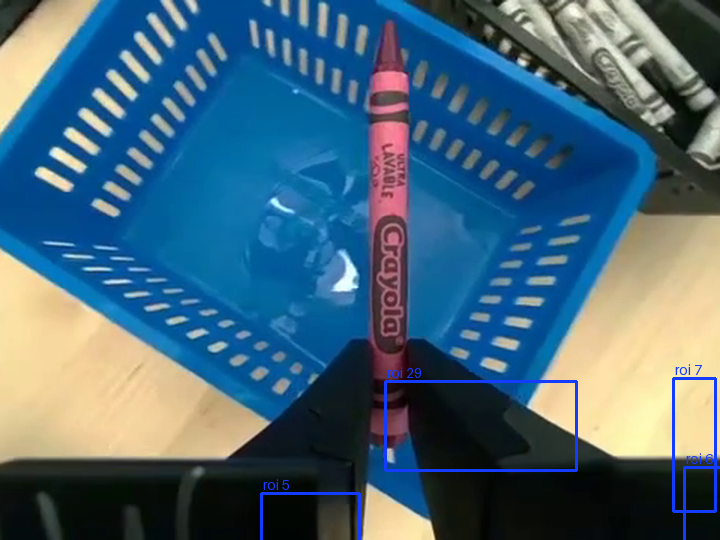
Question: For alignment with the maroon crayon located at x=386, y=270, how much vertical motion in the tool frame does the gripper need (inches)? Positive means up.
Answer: 0.8

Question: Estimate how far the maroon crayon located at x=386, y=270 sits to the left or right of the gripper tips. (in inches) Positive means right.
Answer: -0.1

